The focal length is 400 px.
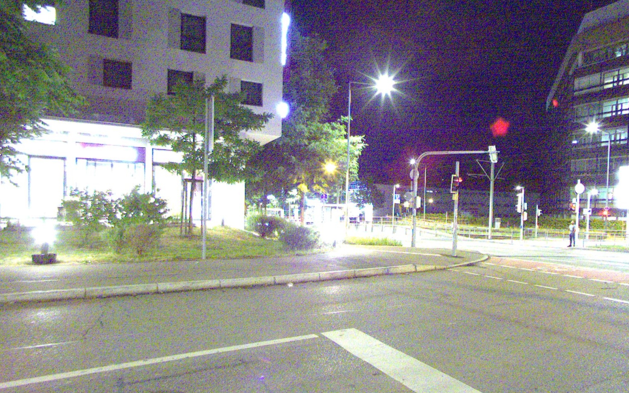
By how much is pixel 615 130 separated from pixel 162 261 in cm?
6322

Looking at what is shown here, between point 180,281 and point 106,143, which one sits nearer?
point 180,281

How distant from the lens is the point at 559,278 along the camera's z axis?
9283 millimetres

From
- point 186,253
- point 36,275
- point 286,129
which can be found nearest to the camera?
point 36,275

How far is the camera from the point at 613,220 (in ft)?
158

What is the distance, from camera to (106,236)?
9.48 m

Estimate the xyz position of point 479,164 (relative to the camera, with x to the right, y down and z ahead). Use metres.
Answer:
(15.73, -2.94, 37.63)

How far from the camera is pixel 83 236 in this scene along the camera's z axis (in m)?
11.1

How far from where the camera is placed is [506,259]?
13.3 m

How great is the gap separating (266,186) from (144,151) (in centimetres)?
2312

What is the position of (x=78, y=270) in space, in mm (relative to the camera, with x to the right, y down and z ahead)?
(-4315, 1320, 7388)

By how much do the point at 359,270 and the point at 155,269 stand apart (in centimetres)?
445

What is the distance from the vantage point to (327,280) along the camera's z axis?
815 centimetres

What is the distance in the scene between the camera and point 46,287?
6.16 metres

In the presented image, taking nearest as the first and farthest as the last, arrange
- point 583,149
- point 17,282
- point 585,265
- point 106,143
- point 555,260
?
1. point 17,282
2. point 585,265
3. point 555,260
4. point 106,143
5. point 583,149

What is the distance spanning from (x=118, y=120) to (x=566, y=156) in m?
61.2

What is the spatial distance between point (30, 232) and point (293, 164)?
1968cm

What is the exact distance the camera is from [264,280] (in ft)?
25.6

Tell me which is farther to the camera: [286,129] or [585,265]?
[286,129]

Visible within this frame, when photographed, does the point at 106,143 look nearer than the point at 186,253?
No

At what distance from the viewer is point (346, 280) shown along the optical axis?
27.2 feet

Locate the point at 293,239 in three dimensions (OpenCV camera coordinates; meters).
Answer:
(-0.63, 1.29, 12.26)

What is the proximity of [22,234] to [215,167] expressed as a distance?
5.92m
